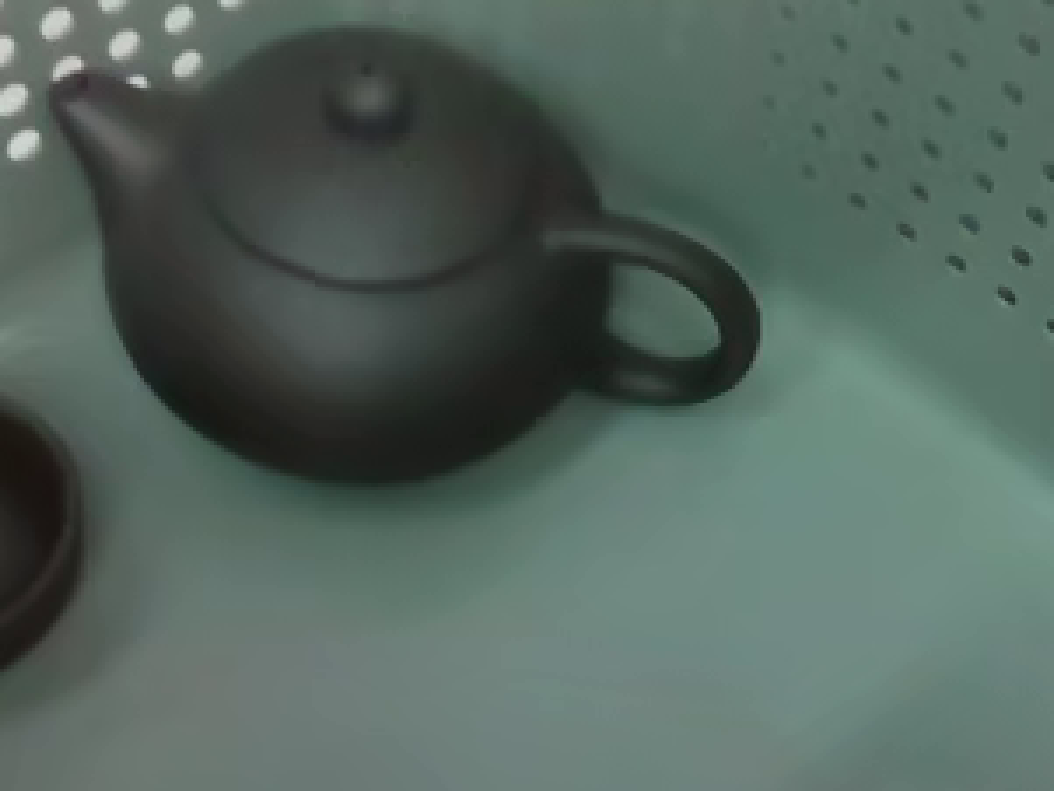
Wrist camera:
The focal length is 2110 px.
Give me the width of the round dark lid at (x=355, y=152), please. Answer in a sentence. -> The real width of the round dark lid at (x=355, y=152) is roughly 54 millimetres.
